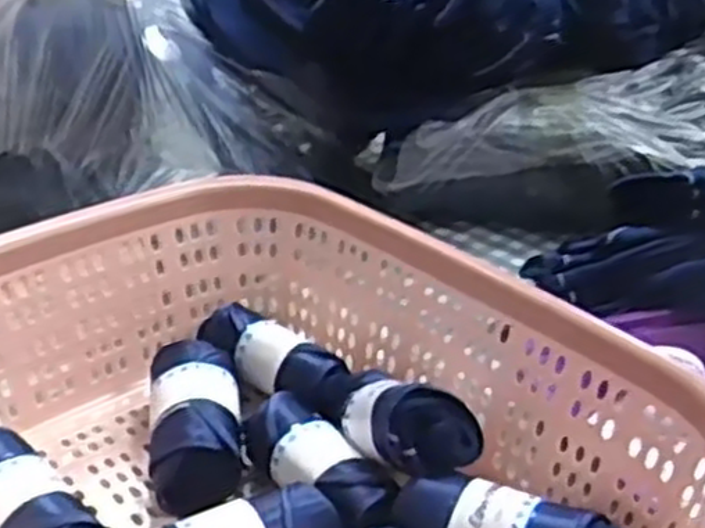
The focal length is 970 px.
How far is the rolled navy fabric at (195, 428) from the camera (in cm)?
50.0
